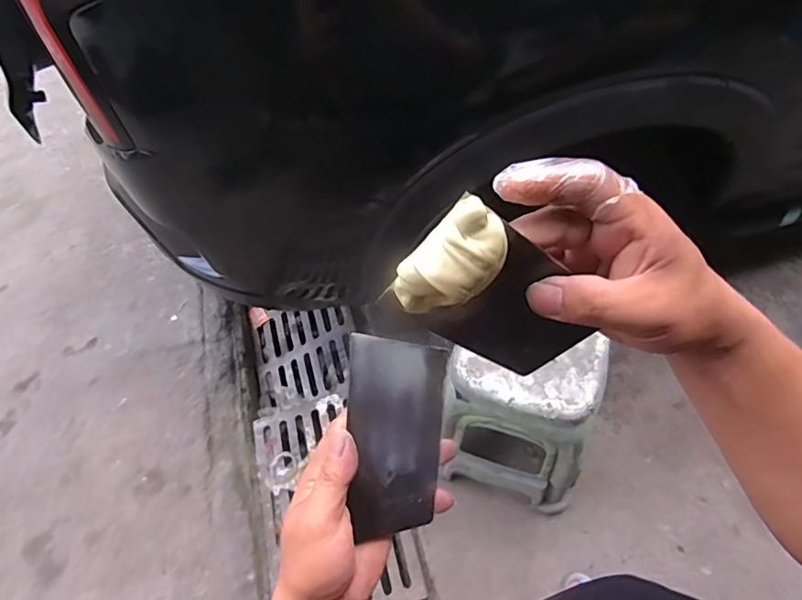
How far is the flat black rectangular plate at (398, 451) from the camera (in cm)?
34.1
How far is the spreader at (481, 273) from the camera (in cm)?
26.2
